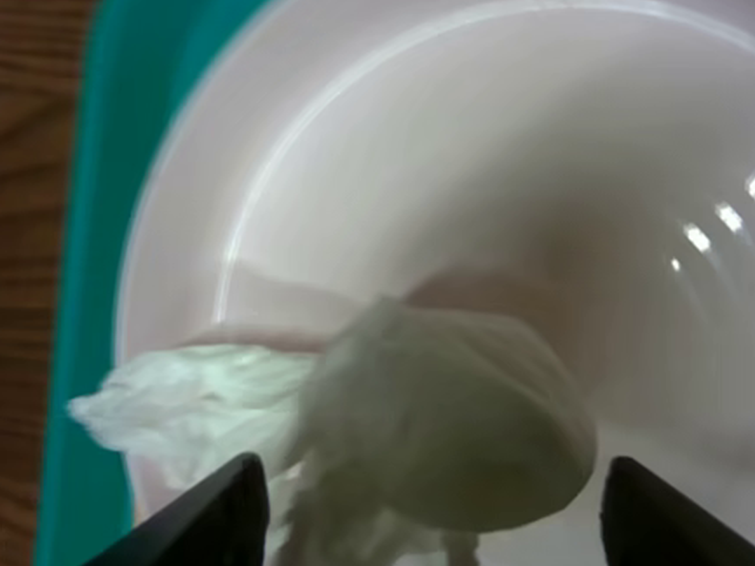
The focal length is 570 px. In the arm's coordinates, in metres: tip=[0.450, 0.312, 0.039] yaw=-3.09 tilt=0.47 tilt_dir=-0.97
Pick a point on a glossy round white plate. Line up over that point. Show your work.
Glossy round white plate: at (684, 140)
Spot straight below the gripper: (431, 485)
Error right in the picture: about 0.043 m
Error up in the picture: about 0.062 m
Picture right, in the arm's axes = (cos(yaw), sin(yaw)) = (cos(-3.09), sin(-3.09)) = (-0.999, -0.052)
Picture up, in the arm's axes = (-sin(yaw), cos(yaw)) = (0.052, -0.999)
Move = error right * picture right + error up * picture up = 0.043 * (-0.999, -0.052) + 0.062 * (0.052, -0.999) = (-0.040, -0.064) m
Target = tip + move = (0.450, 0.312) + (-0.040, -0.064) = (0.410, 0.248) m
Distance to move = sqrt((-0.040)^2 + (-0.064)^2) = 0.075 m
Lined up already (within 0.02 m)? 0.075 >= 0.02, so no
